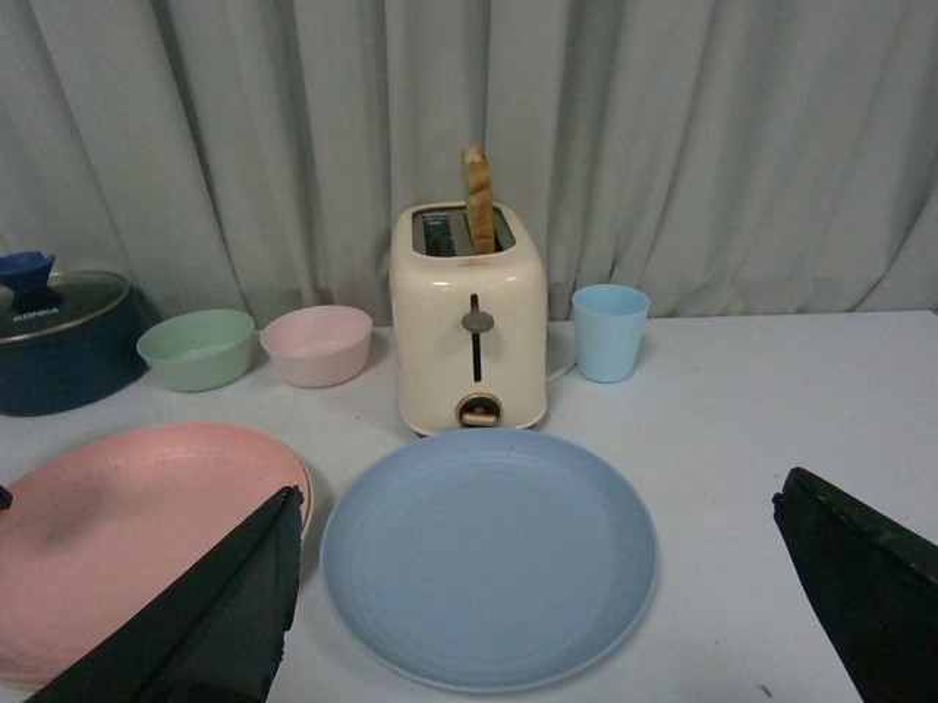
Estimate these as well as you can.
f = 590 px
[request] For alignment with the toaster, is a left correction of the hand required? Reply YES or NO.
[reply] YES
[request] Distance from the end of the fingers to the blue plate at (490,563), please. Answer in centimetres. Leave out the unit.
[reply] 32.4
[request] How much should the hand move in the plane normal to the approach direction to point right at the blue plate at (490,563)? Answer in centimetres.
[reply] 0.6 right, then 25.4 down
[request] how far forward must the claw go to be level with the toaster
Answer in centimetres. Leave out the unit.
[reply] 33.2
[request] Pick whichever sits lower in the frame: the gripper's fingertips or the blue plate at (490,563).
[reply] the blue plate at (490,563)
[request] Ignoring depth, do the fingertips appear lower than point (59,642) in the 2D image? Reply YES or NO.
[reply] NO
